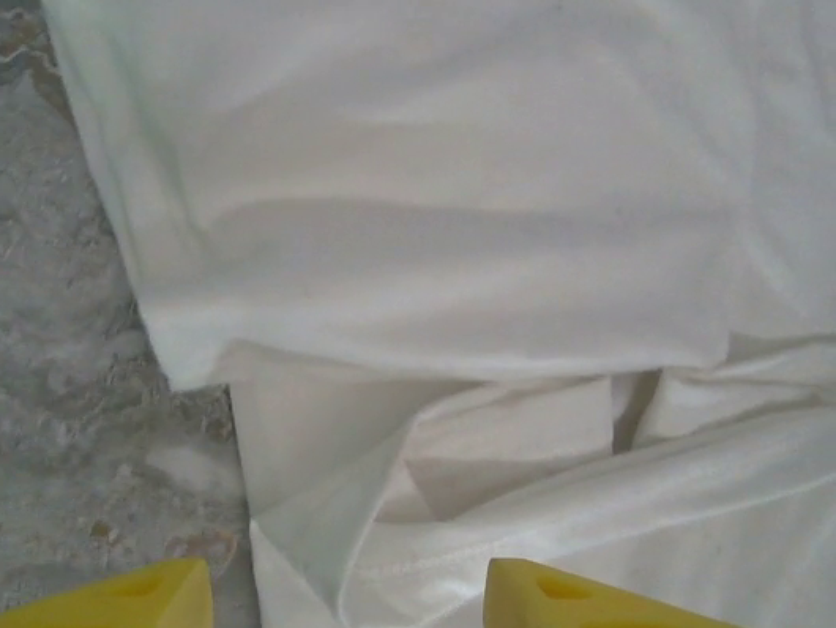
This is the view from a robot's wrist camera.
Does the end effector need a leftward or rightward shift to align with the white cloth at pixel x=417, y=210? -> Right
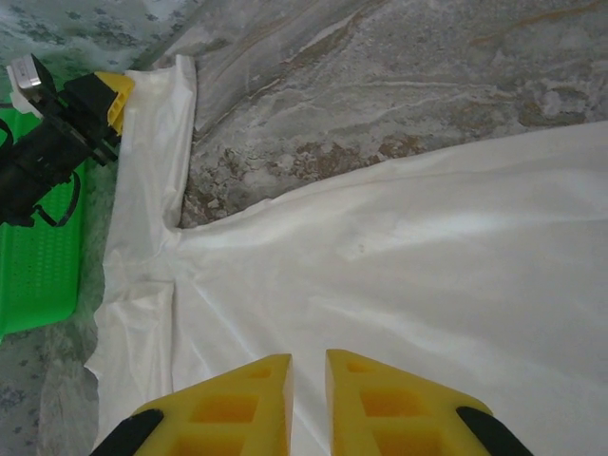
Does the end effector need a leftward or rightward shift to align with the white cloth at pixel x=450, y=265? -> Right
